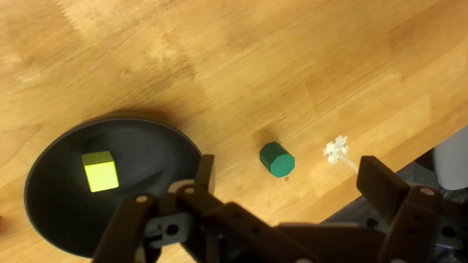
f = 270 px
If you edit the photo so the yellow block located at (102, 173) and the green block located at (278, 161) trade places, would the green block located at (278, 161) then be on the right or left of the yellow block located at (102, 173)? left
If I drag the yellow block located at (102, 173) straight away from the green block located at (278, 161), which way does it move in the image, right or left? left
